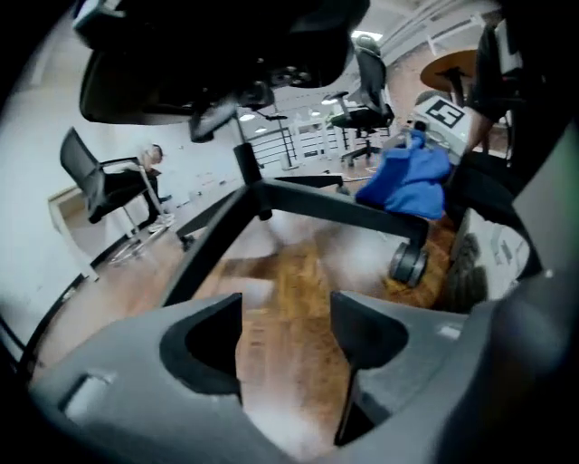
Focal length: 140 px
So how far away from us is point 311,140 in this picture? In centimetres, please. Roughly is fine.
282 cm.

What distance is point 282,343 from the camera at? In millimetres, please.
156 mm.

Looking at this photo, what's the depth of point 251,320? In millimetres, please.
195 mm.

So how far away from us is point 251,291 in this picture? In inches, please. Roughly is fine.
10 in.

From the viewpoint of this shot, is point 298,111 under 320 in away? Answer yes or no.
Yes.

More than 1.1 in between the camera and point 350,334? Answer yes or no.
Yes.

